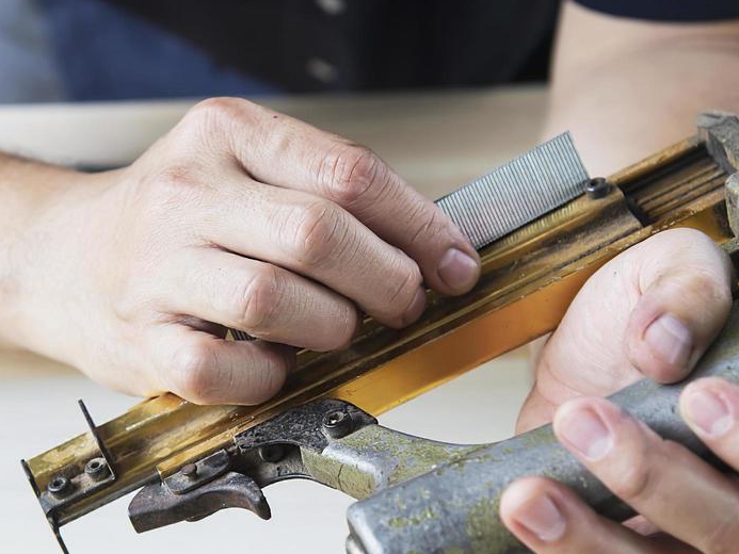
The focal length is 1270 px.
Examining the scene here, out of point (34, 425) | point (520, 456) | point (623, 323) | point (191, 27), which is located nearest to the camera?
point (520, 456)

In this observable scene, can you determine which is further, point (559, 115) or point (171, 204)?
point (559, 115)

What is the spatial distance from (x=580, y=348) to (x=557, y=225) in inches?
1.9

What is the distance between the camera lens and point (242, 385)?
0.41 metres

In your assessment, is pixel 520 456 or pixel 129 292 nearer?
pixel 520 456

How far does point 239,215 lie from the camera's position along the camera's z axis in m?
0.42

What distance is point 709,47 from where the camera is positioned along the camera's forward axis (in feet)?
2.05

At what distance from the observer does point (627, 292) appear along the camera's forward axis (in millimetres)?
418

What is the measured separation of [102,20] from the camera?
95 centimetres

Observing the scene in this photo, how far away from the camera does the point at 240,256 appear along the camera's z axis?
42 cm

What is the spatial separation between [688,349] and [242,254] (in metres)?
0.15

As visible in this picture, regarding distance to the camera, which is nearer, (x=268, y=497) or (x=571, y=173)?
(x=571, y=173)

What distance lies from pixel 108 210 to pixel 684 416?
8.8 inches

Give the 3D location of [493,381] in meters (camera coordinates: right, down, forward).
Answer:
(0.06, 0.05, 0.62)

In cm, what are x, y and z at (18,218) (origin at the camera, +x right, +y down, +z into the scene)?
(-15, -2, 53)

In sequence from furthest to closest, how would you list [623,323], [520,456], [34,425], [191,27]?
[191,27]
[34,425]
[623,323]
[520,456]

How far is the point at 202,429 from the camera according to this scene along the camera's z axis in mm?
412

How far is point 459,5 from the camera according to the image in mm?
844

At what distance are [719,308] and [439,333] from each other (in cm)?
9

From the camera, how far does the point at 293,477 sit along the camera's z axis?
0.40 m

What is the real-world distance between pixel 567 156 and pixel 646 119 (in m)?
0.17

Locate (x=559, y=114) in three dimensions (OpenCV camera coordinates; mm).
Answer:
(96, -82, 652)

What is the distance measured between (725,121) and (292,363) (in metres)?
0.17
